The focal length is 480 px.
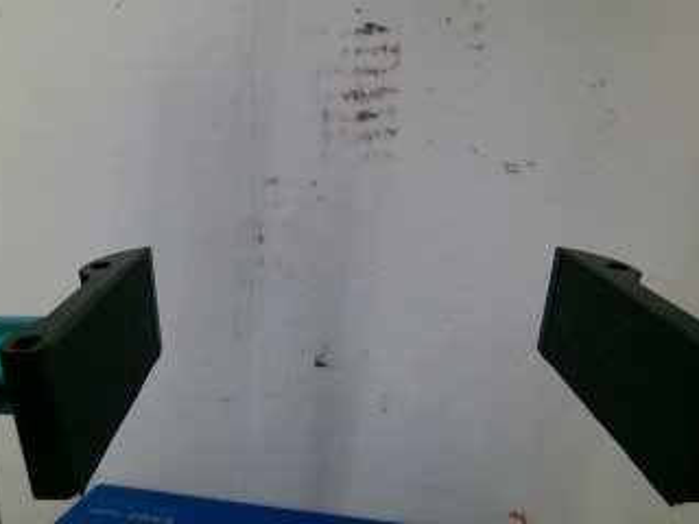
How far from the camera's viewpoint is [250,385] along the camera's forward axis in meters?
0.264

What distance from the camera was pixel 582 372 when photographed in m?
0.097

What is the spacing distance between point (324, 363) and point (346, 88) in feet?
0.491

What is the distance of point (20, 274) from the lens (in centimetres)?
26.3

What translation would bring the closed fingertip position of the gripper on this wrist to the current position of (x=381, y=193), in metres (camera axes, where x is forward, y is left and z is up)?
(0.143, -0.017, 0.044)

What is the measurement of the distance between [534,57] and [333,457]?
9.40 inches

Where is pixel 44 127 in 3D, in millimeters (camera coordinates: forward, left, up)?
(258, 176, 78)

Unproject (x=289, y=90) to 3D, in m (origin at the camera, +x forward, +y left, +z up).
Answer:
(0.254, 0.033, 0.093)

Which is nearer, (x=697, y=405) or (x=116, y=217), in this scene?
(x=697, y=405)

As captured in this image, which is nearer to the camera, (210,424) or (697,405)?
(697,405)

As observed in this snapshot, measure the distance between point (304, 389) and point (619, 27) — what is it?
0.249m

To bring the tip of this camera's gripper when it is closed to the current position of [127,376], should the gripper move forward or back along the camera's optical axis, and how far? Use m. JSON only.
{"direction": "back", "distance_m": 0.027}

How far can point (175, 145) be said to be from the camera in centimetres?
25.7

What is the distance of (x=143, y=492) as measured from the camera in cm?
26.5

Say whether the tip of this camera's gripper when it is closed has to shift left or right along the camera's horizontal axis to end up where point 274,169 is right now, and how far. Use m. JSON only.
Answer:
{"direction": "left", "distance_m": 0.041}

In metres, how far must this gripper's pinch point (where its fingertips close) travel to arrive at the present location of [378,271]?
0.146

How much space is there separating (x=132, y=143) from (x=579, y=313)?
0.801 feet

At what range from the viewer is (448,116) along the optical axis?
25.4cm

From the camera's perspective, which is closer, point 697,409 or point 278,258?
point 697,409

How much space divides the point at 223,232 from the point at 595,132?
20.2cm

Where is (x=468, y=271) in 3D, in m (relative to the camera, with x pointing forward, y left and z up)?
(0.258, -0.062, -0.005)

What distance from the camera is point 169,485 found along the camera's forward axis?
0.879 ft

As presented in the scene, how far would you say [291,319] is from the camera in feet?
0.857

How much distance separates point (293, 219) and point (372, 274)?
0.052 meters

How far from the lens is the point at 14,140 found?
0.259 m
